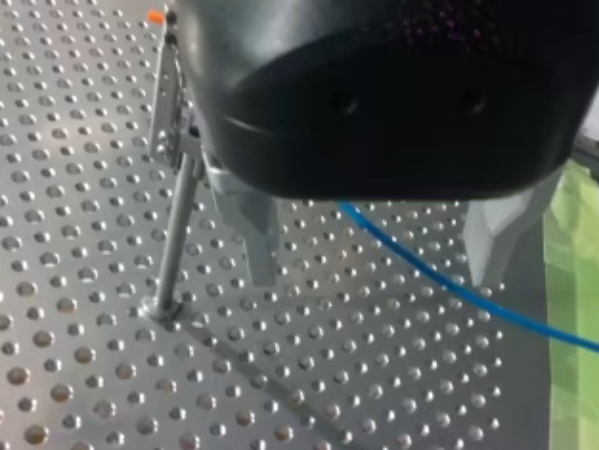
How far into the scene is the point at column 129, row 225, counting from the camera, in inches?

13.1 inches

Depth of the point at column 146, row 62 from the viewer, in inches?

16.4 inches

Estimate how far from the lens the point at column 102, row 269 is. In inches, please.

12.1 inches

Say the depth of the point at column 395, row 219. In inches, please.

15.4 inches

